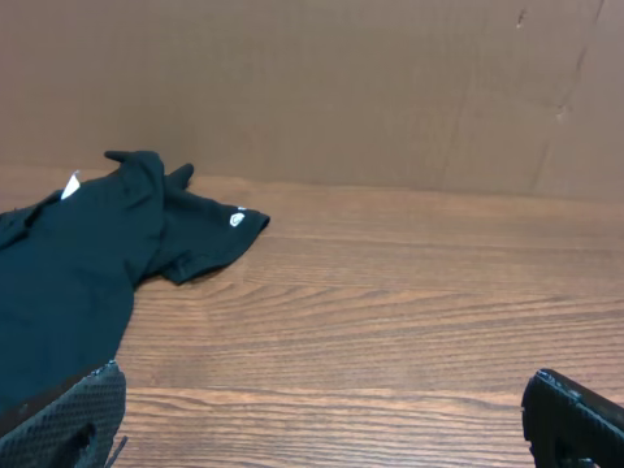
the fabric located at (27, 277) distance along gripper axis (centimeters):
20.0
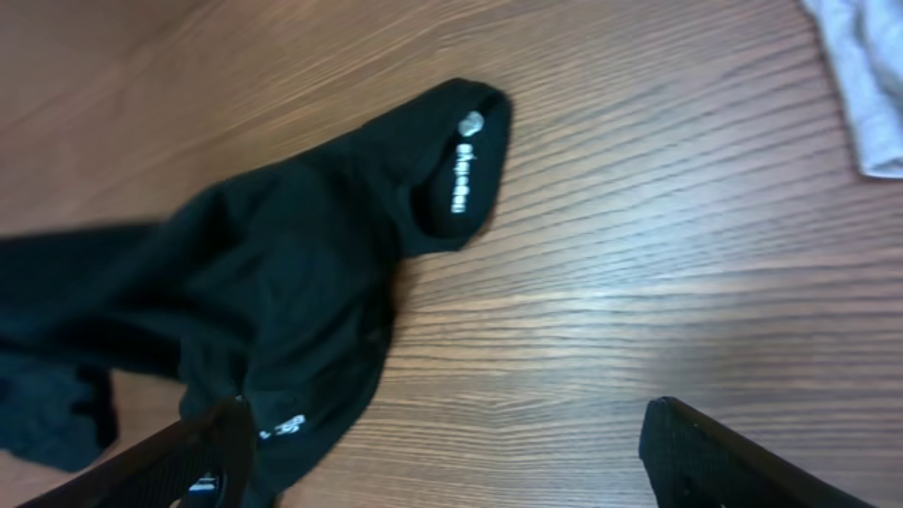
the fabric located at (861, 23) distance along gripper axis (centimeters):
17.9
